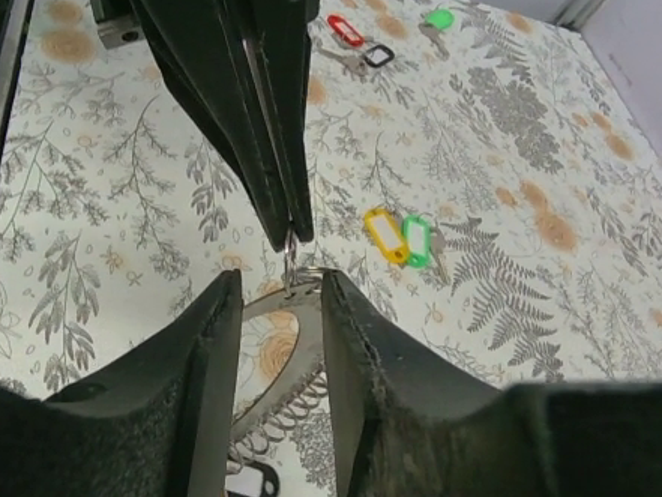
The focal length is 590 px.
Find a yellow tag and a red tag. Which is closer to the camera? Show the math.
Yellow tag: pixel (379, 221), depth: about 45.7 cm
Red tag: pixel (343, 29), depth: about 60.1 cm
Depths: 45.7 < 60.1
Closer to the camera: yellow tag
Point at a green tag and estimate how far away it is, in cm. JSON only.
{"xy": [416, 225], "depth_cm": 47.1}
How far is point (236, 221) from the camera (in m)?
0.41
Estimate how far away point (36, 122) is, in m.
0.40
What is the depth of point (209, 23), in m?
0.15
